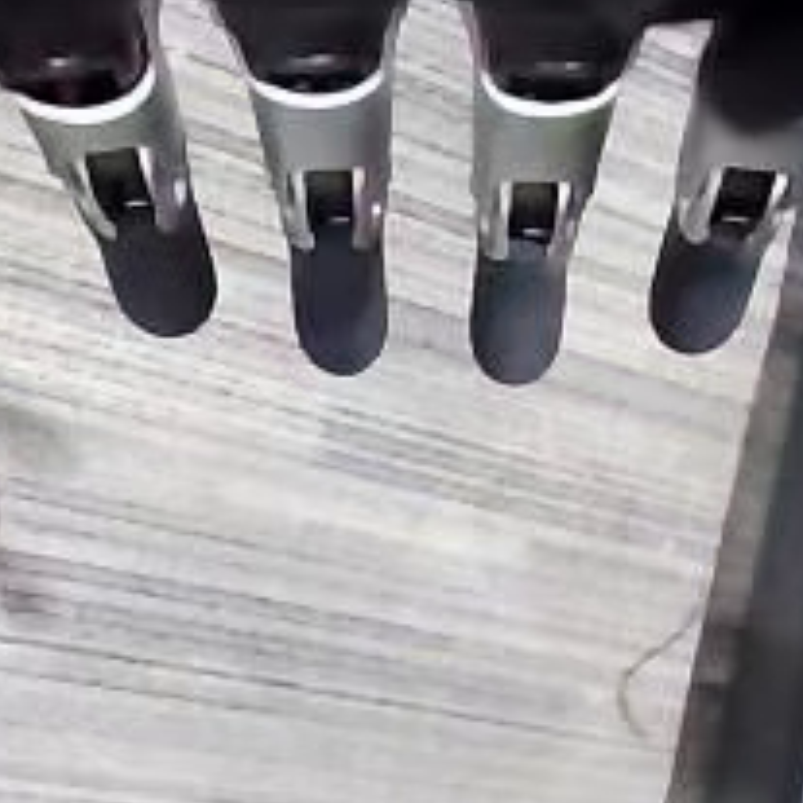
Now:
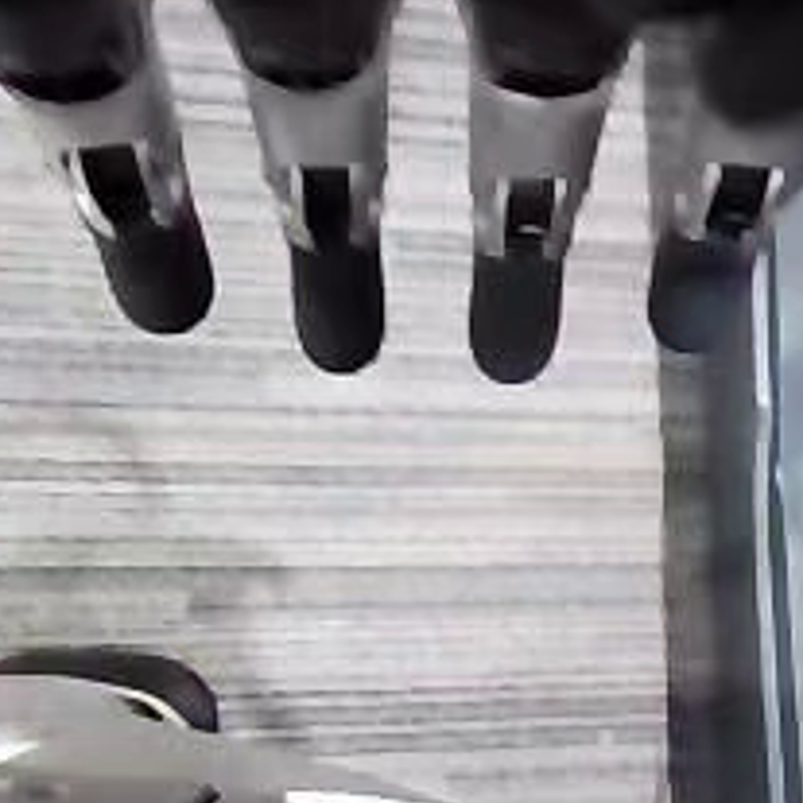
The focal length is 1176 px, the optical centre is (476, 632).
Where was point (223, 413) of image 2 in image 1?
[422, 150]
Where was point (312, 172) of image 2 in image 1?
on the gripper
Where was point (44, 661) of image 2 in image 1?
hidden
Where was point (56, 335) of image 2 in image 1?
hidden
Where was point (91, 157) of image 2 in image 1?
on the gripper
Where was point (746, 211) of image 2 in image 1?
on the gripper
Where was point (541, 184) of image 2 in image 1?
on the gripper
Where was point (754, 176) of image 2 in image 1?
on the gripper
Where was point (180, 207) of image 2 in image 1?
on the gripper
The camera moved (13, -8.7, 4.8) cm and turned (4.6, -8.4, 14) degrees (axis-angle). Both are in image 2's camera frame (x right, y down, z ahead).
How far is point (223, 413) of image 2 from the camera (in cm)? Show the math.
In image 1: (422, 150)
Lens distortion: small
Corrected for the turn = (422, 150) rotated by (-4.6, 8.4, -14) degrees = (492, 263)
Disparity in x = 492 - 223 = 269 px
Pixels from centre = 492 - 476 = 16 px
Depth = (focal length * move right - pixels from centre * move ahead) / disparity = (1176 * 13 - 16 * 4.8) / 269 = (15288 - 76.8) / 269 = 15211.2 / 269 = 56.5 cm
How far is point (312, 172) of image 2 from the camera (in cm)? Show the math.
In image 1: it moves with the camera, so can't triangulate
Depth by eye ~ 14.0 cm
